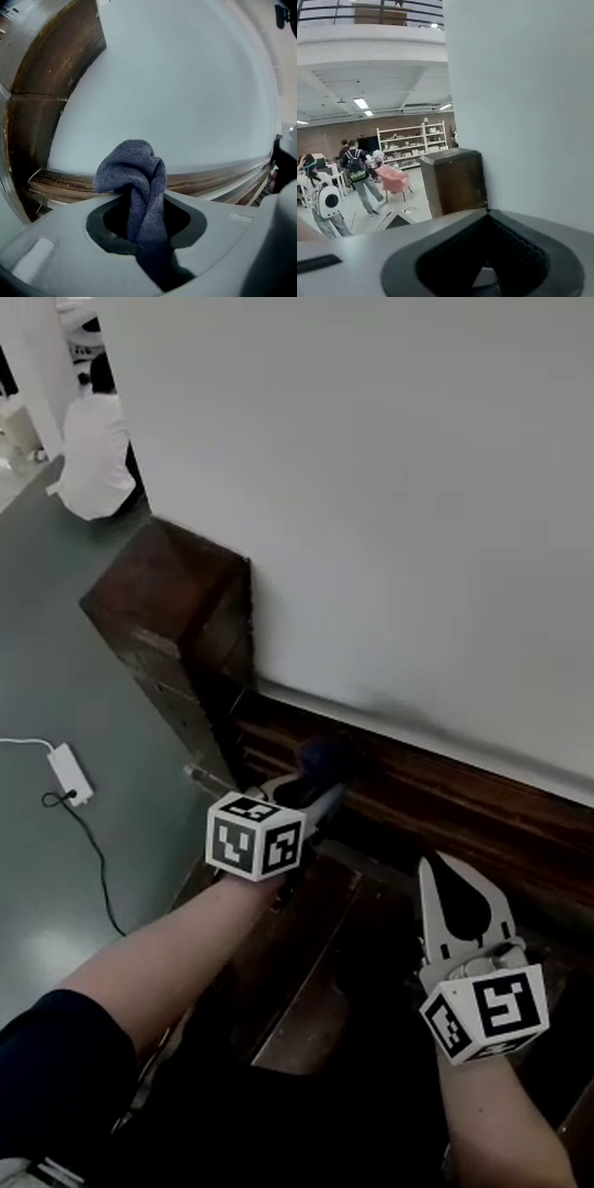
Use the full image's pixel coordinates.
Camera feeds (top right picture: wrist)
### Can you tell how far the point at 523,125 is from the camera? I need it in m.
0.309

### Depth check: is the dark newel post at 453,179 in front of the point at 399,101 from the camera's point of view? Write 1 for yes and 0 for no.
1

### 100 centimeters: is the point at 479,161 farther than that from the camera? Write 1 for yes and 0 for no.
0

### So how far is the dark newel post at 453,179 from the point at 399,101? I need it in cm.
422.0

